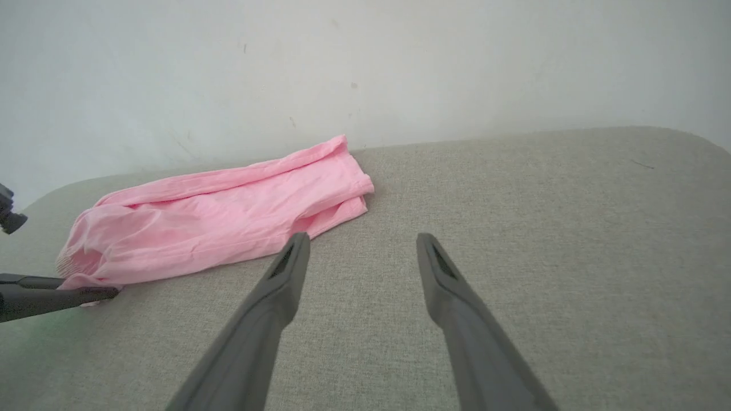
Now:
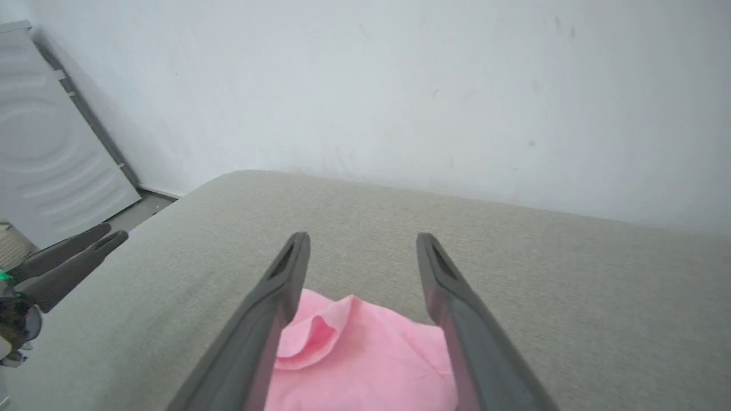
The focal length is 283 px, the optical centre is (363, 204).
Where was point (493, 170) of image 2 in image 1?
[331, 120]
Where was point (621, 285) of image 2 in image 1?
[417, 195]
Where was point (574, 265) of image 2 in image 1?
[380, 190]
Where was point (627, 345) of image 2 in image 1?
[416, 247]
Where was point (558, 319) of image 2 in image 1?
[359, 243]
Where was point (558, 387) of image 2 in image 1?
[353, 305]
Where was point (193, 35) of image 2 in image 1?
out of view
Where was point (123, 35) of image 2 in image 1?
out of view
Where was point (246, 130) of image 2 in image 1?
[59, 137]
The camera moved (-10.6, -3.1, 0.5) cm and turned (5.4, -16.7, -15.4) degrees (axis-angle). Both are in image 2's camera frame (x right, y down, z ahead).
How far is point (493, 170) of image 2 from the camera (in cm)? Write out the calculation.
Match in image 1: (331, 120)
Lens distortion: small
Corrected for the turn = (331, 120) rotated by (-5.4, 16.7, 15.4) degrees = (433, 152)
Parallax in x = 433 - 493 = -60 px
Pixels from centre = 433 - 363 = 70 px
Depth = (focal length · move right - pixels from centre · move ahead) / parallax = (283 · (-10.6) - 70 · 0.5) / (-60) = (-2999.8 - 35) / (-60) = -3034.8 / (-60) = 50.6 cm
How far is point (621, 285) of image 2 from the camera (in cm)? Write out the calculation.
Match in image 1: (417, 195)
Lens distortion: too large to triangulate
Depth ≈ 24.6 cm
